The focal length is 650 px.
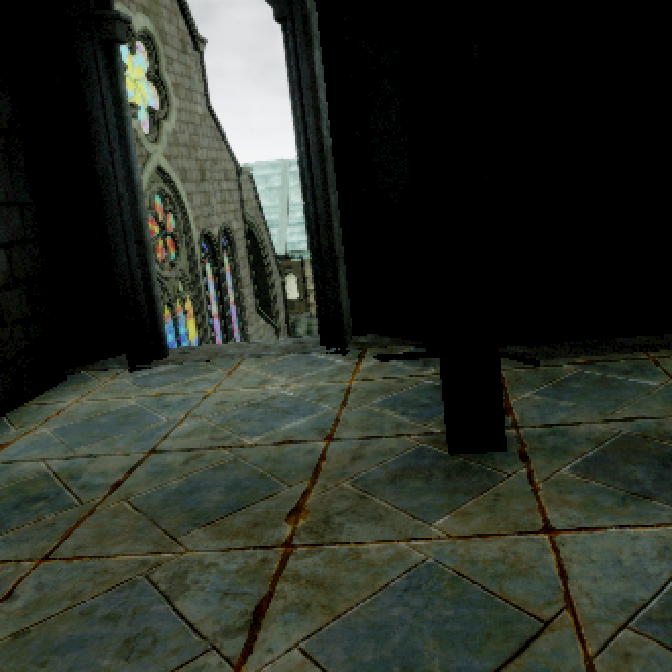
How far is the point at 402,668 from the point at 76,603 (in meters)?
1.48

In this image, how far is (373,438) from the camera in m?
4.24

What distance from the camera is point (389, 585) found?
2.77 metres

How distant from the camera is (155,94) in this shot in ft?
71.3

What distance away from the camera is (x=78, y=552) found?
340cm

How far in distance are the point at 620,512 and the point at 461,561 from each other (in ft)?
2.68

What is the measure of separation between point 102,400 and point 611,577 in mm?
4483

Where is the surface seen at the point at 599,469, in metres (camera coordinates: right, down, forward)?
(1.42, 0.70, 3.44)

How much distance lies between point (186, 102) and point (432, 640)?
78.2 ft

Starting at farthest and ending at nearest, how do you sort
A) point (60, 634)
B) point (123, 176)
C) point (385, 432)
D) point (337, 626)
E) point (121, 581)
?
point (123, 176) > point (385, 432) > point (121, 581) > point (60, 634) > point (337, 626)

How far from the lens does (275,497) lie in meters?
3.66

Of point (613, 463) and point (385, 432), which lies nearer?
point (613, 463)

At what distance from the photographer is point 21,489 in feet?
13.9

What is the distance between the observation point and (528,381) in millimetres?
4882

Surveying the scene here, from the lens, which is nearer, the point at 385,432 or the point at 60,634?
the point at 60,634

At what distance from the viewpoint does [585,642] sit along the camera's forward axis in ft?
7.52

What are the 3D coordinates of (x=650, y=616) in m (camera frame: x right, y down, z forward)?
(1.14, 1.00, 2.36)

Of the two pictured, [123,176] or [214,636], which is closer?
[214,636]

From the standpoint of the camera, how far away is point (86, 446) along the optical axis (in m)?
4.80

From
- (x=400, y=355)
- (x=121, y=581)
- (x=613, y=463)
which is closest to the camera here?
(x=121, y=581)

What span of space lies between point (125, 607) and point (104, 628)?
122 millimetres

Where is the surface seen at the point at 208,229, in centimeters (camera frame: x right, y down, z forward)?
(-463, -408, 2459)

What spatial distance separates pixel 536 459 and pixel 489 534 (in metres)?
0.80
